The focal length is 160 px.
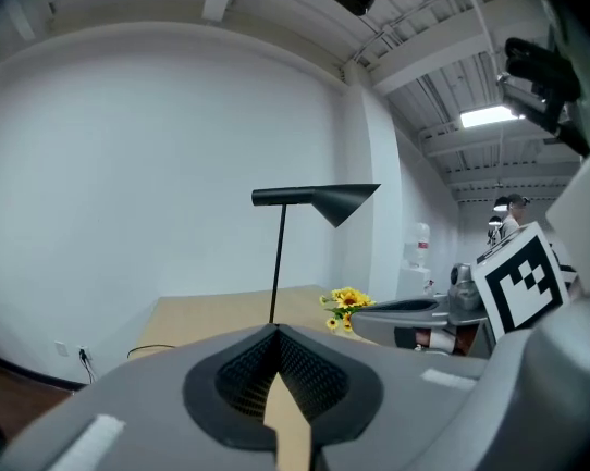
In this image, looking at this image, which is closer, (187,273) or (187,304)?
(187,304)

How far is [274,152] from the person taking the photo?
0.971 metres

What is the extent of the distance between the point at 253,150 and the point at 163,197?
1.851ft

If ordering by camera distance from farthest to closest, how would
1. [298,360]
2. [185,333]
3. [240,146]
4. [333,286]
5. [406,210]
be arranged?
[406,210]
[333,286]
[240,146]
[185,333]
[298,360]

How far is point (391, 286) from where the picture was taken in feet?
4.249

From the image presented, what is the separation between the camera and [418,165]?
231.4cm

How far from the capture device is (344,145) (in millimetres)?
1309

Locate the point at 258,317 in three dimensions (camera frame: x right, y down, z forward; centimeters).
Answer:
(-14.3, 33.2, 60.7)

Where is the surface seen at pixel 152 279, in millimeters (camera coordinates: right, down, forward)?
(-702, 214, 624)

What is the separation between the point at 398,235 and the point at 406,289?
23.16 inches

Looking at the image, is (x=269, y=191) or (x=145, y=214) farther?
(x=145, y=214)

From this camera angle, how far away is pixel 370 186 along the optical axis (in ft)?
1.108

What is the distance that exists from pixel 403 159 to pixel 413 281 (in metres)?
1.634

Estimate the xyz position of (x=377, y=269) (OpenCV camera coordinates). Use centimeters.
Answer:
(61.2, 24.4, 115.4)

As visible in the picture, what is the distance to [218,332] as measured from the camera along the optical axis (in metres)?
0.456

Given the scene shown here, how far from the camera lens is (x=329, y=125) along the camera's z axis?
1221 mm

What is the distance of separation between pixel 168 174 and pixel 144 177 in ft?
0.413

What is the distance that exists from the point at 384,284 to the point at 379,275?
13.4cm

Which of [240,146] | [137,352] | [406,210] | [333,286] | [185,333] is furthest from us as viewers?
[406,210]

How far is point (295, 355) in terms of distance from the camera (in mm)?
79

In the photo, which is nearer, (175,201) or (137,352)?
(137,352)

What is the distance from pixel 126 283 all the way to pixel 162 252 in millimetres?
257

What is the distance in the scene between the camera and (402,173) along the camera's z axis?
77.03 inches
